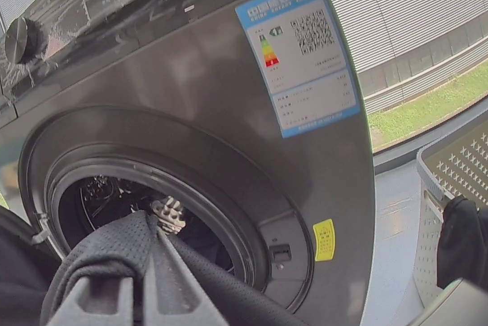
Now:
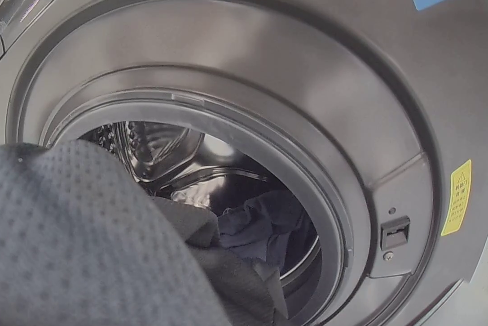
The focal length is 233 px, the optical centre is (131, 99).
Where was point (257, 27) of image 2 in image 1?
[181, 137]
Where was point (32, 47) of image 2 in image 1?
[40, 120]
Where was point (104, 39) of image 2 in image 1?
[91, 126]
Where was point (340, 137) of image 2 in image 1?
[234, 199]
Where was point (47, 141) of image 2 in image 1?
[52, 180]
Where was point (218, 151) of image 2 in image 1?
hidden
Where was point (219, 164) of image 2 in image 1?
hidden
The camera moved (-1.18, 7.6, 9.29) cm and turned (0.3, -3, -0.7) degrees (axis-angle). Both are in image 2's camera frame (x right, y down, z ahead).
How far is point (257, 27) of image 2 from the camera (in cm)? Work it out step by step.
In image 1: (181, 137)
Lens distortion: too large to triangulate
Depth by eye ≈ 11.5 cm
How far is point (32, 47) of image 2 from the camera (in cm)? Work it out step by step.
In image 1: (40, 120)
Lens distortion: too large to triangulate
Depth by eye ≈ 20.8 cm
